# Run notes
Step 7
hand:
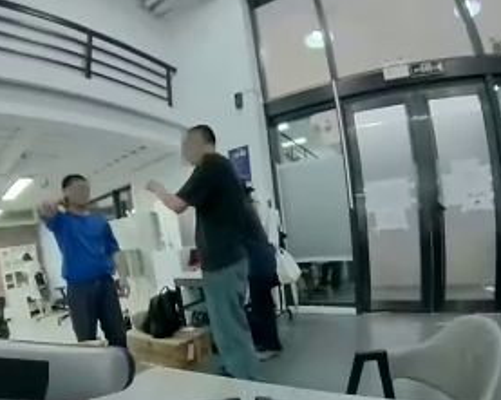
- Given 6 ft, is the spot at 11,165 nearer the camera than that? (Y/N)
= N
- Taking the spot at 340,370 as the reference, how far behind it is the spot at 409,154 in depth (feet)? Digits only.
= 3
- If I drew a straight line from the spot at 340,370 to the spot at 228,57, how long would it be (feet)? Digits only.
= 12
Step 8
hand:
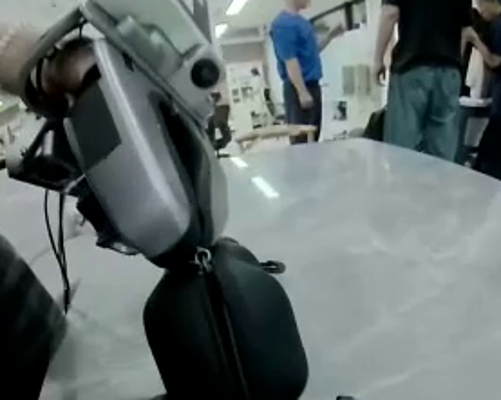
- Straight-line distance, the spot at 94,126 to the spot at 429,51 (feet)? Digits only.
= 5
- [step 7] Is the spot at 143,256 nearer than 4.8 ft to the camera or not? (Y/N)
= N
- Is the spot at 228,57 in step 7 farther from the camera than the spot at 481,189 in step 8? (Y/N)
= Y
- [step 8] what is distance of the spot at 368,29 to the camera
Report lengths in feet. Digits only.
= 10
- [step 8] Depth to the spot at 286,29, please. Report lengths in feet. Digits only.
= 6
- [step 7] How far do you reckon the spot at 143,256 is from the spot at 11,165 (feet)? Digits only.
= 7
